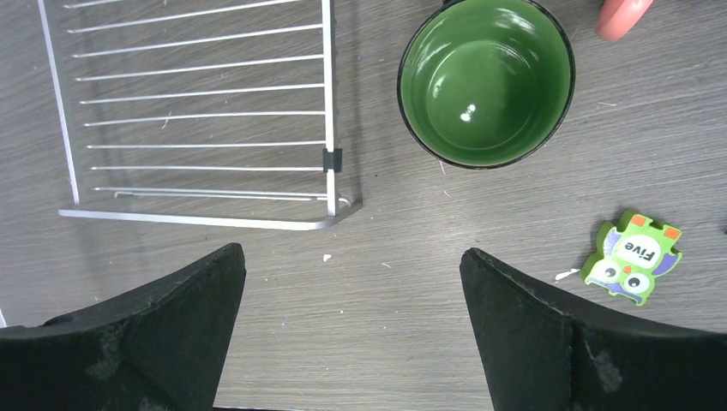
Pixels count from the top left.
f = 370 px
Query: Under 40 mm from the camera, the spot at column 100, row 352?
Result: No.
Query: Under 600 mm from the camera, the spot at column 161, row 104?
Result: Yes.
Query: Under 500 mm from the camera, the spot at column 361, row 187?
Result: Yes.
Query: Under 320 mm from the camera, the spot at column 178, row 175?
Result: No.
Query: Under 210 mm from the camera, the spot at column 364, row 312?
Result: No.
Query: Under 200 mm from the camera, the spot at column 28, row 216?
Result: No.
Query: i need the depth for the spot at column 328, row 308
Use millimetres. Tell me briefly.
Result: Somewhere near 411 mm.
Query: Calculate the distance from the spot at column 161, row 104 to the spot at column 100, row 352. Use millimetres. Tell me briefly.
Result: Just about 423 mm.
